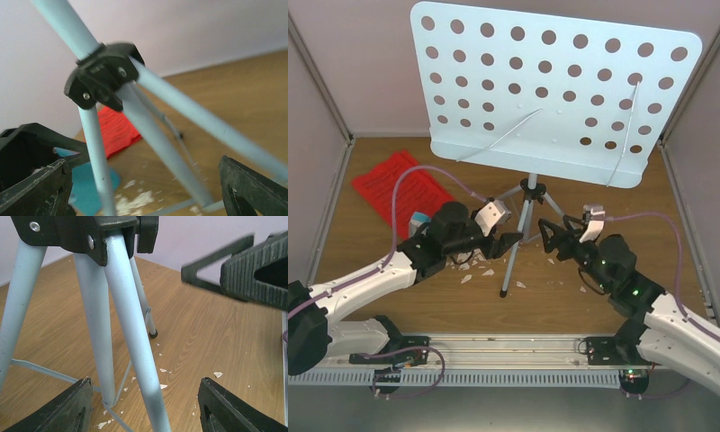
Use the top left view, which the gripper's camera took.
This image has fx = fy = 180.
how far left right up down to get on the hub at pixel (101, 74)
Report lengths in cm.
3 cm left, 4 cm up

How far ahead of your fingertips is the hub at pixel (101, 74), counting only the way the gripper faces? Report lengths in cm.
5 cm

